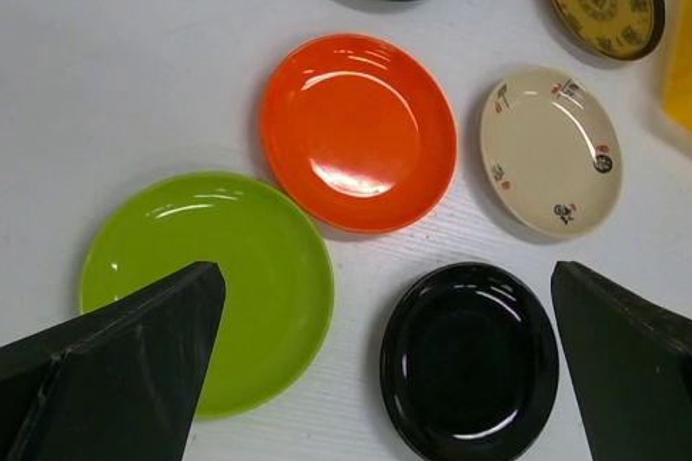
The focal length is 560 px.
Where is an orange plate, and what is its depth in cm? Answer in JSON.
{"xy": [355, 119], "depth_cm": 41.7}
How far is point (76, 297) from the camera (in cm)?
32.6
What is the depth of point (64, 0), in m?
0.353
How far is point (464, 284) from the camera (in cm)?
41.6
